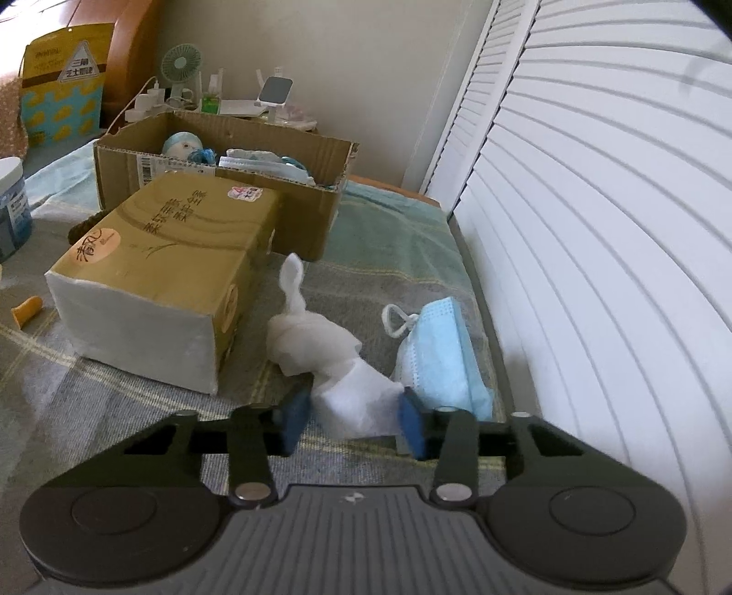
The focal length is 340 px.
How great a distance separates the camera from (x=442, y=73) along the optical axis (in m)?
0.71

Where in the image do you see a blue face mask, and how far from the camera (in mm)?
[442,362], 164 mm

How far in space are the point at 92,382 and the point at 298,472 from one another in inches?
4.72

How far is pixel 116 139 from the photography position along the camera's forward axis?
22.3 centimetres

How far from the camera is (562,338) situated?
18.9 centimetres

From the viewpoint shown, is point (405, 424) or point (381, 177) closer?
point (405, 424)

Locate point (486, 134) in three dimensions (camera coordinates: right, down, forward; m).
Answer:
(0.177, -0.246, 0.393)

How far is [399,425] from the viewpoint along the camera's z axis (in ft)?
0.41

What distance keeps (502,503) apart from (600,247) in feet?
0.61

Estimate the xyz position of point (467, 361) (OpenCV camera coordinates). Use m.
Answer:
(0.054, 0.023, 0.160)

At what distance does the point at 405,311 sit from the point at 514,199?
17.3cm

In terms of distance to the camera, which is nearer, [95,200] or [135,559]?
[135,559]

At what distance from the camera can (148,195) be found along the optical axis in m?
0.17

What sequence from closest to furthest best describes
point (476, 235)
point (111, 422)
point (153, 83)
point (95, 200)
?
point (111, 422) → point (95, 200) → point (476, 235) → point (153, 83)

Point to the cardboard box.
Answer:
[220,183]

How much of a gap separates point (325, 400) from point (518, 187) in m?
0.28

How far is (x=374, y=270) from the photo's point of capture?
0.897 ft

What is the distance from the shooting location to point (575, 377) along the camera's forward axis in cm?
16.8

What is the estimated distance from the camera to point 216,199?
7.26 inches

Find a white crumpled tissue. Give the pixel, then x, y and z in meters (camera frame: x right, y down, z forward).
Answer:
(330, 357), at (-0.013, 0.020, 0.163)
